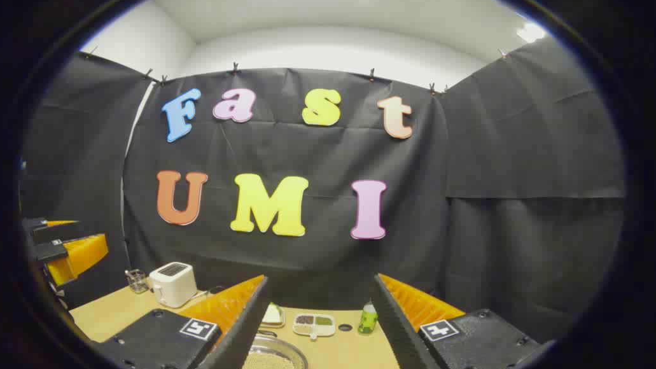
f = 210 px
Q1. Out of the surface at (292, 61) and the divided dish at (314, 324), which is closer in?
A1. The divided dish at (314, 324)

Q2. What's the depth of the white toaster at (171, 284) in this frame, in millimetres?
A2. 508 mm

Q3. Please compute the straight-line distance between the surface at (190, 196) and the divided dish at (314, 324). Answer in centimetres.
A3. 86.9 cm

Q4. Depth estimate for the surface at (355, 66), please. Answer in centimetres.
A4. 112.6 cm

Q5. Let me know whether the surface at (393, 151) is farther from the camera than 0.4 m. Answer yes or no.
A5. Yes

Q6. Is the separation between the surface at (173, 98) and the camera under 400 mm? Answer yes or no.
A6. No

